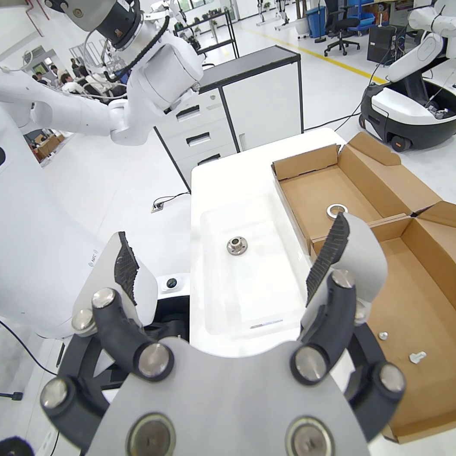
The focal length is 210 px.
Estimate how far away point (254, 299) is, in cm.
45.0
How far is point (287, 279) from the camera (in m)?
0.46
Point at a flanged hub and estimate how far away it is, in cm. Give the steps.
Location: (237, 247)
Endpoints: (227, 251), (246, 241)
Apparent size = sqrt((246 - 227)^2 + (251 - 241)^2) = 21 px
True size: about 5.6 cm
Distance = focal length * true size / apparent size = 210 * 5.6 / 21 = 56.0 cm
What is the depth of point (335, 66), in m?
3.07
